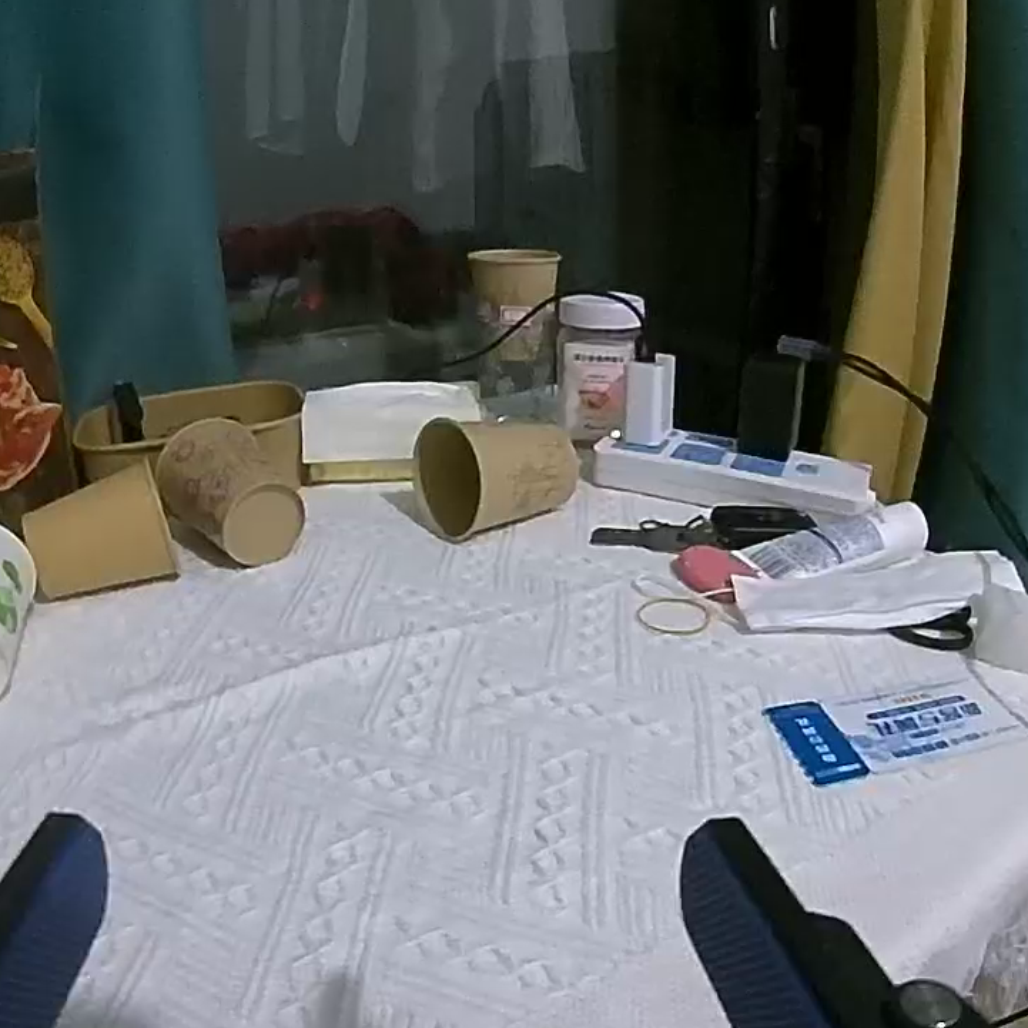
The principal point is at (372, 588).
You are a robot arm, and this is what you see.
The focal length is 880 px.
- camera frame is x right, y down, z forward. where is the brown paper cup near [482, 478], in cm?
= 5.4, -6.3, 49.8
